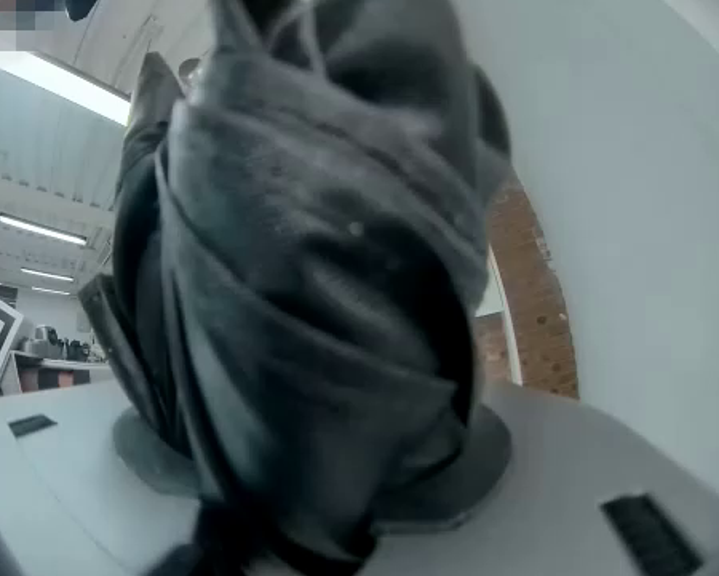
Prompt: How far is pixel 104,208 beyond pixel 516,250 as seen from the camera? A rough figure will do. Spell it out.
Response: Seven hundred ninety-four millimetres.

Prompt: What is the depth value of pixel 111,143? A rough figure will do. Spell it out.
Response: One thousand two hundred three millimetres.

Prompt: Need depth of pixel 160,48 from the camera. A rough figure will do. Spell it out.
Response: Six hundred seventy-five millimetres.

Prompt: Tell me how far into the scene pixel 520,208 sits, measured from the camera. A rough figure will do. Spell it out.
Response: One thousand one hundred thirty-six millimetres.

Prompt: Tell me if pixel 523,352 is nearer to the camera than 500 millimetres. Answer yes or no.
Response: No.

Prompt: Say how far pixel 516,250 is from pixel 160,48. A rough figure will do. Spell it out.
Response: Two thousand three hundred fifty-nine millimetres.

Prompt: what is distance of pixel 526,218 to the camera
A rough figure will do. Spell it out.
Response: One thousand one hundred twenty-two millimetres.

